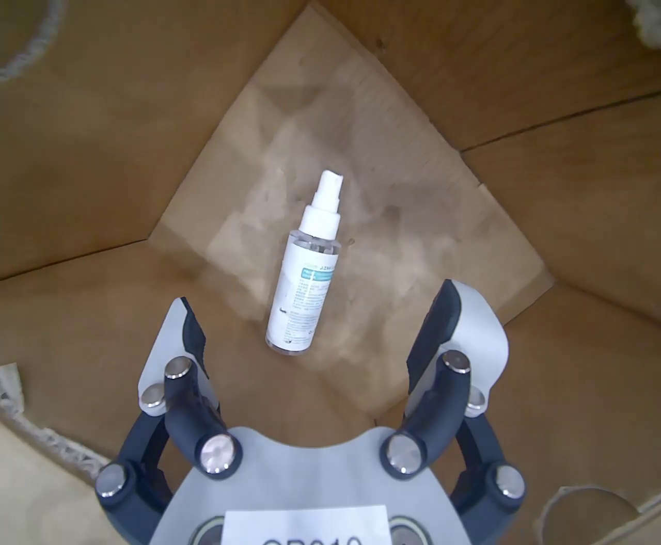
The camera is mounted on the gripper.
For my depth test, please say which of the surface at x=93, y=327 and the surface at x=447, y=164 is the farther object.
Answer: That's the surface at x=447, y=164.
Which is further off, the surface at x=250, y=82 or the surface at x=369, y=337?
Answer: I think the surface at x=369, y=337.
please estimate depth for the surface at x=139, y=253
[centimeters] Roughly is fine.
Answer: About 20 centimeters.
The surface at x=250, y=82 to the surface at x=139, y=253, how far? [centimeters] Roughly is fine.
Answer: Looks like 16 centimeters.
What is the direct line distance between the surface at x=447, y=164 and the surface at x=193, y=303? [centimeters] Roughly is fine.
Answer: About 23 centimeters.
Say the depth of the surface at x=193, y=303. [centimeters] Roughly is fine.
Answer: About 20 centimeters.
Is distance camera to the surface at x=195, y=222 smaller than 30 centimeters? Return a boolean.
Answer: True
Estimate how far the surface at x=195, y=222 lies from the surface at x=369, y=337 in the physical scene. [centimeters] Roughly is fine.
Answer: It comes to 18 centimeters.
